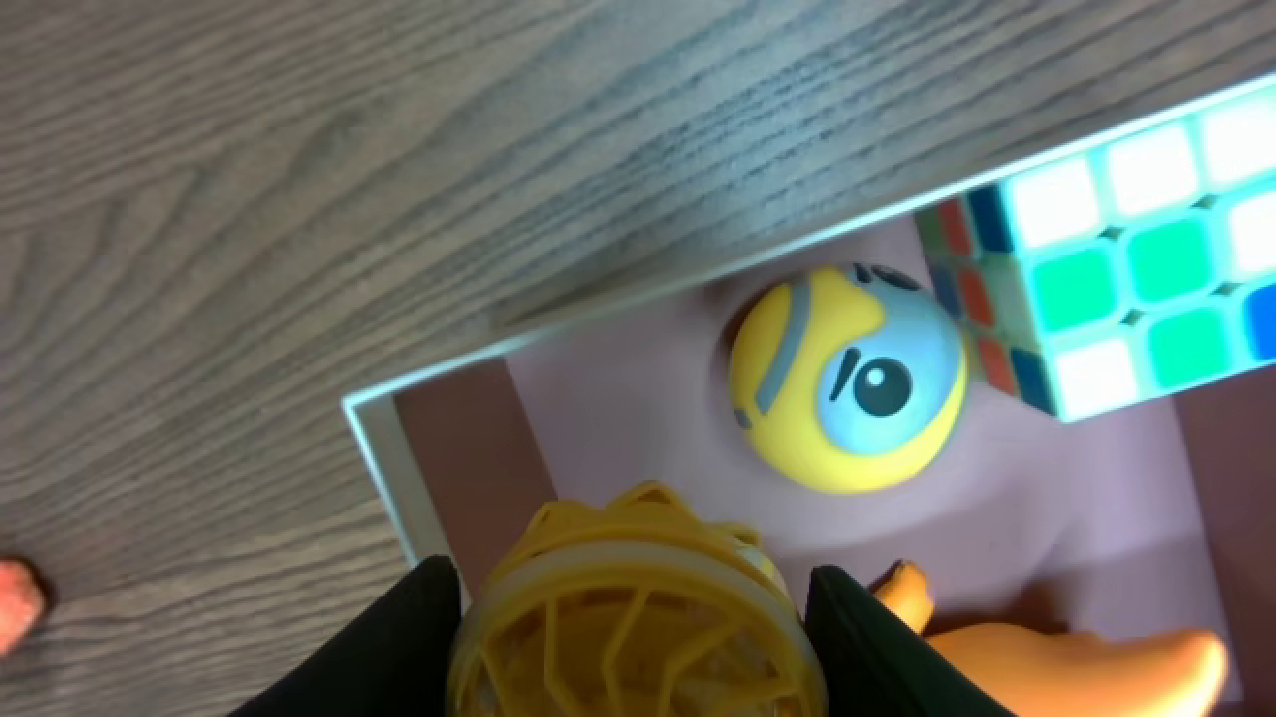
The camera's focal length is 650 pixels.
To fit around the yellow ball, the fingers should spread 2 in.
